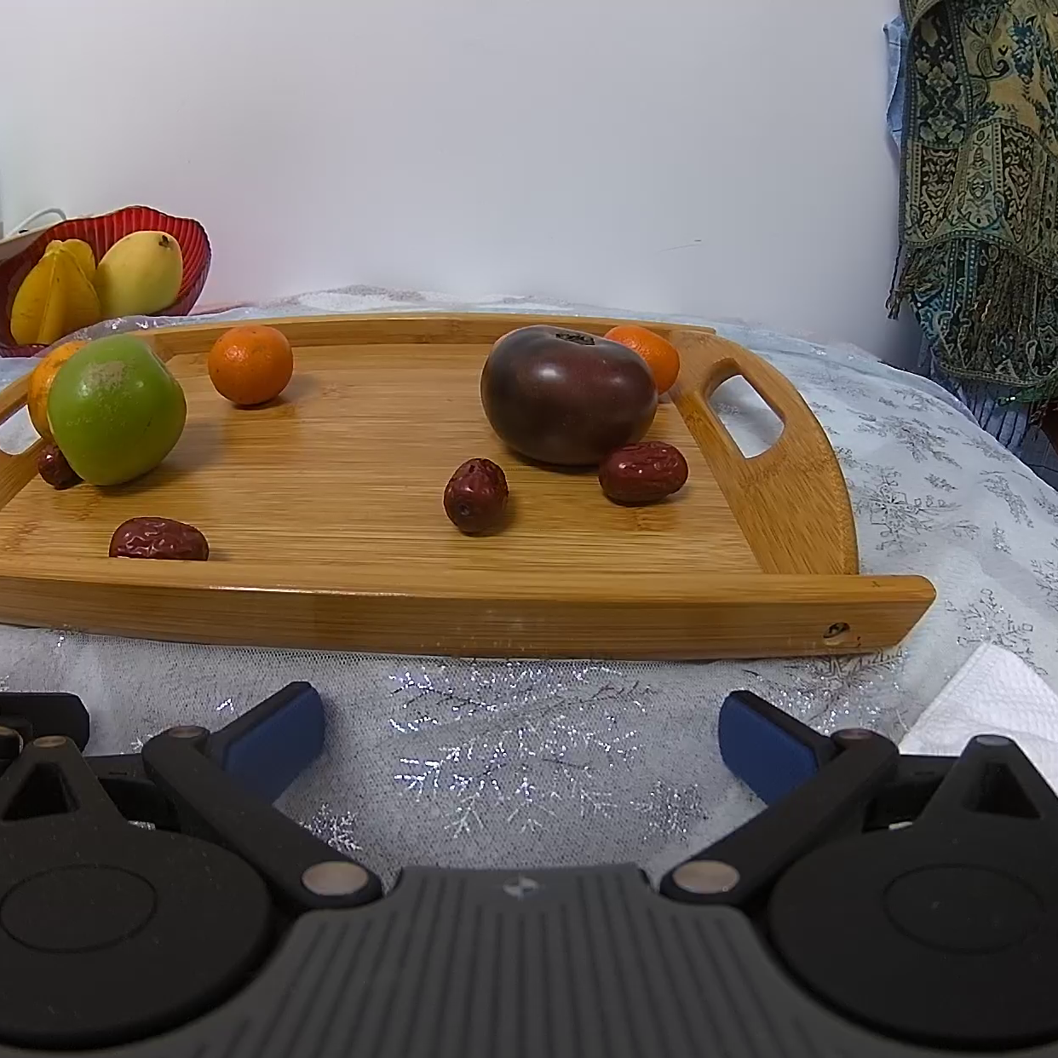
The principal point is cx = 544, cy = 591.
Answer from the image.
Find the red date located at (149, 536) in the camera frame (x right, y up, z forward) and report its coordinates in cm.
(-11.0, 0.3, 16.3)
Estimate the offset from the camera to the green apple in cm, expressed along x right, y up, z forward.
(-14.6, 4.8, 18.9)
